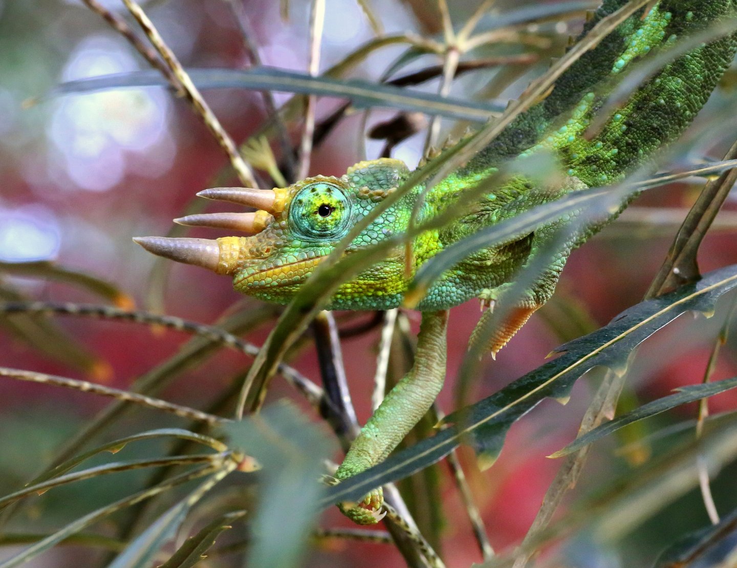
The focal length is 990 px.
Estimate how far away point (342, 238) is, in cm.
13.6
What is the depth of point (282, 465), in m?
0.096
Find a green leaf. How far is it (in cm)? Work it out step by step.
Position in the image: (298, 85)
Edges: (59, 85), (501, 107)
Apparent size = sqrt((501 - 59)**2 + (107 - 85)**2) = 443 px
True size ~ 7.5 cm
Distance from the camera = focal length * true size / apparent size = 990 * 7.5 / 443 = 16.8 cm
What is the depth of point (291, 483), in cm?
9.4
